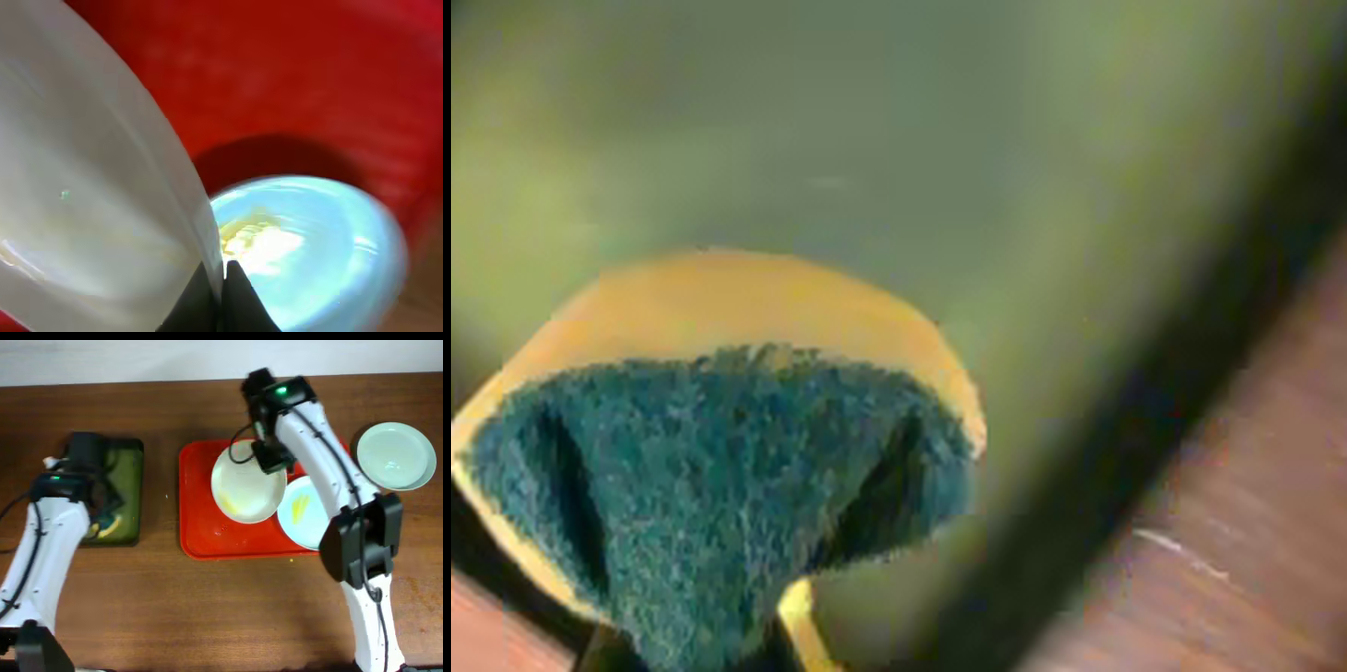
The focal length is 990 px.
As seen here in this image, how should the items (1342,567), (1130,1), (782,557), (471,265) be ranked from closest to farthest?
(782,557) → (471,265) → (1130,1) → (1342,567)

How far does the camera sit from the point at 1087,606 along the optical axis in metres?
0.245

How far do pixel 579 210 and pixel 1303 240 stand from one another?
0.165 metres

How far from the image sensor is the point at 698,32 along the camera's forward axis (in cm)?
21.7

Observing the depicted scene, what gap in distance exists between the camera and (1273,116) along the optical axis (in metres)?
0.239

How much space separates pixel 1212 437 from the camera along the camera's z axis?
246 mm

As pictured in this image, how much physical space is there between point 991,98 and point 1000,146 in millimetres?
11

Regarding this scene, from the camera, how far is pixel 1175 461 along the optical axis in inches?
9.64

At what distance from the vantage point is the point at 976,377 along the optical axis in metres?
0.232

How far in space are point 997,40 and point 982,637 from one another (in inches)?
5.37

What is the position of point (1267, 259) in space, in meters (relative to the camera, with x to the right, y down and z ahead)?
(0.081, -0.018, 0.243)

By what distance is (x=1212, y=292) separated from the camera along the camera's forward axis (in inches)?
9.46

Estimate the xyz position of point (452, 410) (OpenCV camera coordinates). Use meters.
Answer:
(-0.103, 0.018, 0.214)

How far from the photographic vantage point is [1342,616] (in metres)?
0.255

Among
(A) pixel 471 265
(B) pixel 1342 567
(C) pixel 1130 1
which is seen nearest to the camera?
(A) pixel 471 265

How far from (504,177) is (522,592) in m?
0.098

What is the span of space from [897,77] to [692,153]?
50 millimetres

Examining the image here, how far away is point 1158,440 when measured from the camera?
0.243 meters

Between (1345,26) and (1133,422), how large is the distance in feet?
0.330

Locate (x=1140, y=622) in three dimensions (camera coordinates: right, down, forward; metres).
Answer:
(0.054, 0.066, 0.247)

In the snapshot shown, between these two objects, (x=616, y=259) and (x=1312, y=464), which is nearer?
(x=616, y=259)

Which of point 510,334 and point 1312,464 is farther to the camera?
point 1312,464

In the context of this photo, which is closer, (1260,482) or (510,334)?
(510,334)
